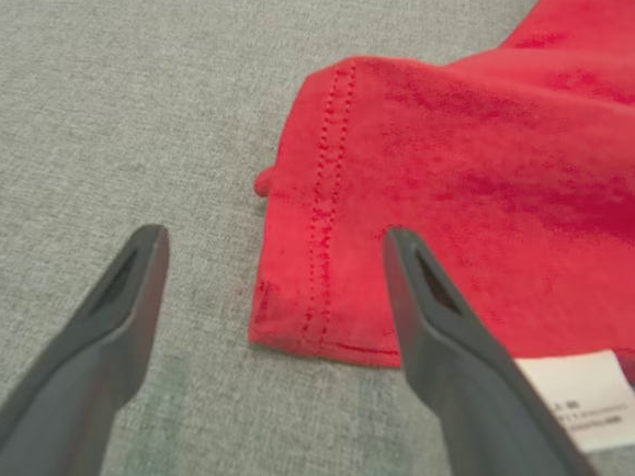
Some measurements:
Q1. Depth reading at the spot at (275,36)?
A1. 0.217m.

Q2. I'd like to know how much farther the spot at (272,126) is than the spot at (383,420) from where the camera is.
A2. 0.055m.

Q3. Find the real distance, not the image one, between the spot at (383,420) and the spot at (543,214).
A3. 0.069m.

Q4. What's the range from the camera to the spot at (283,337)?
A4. 0.131m.

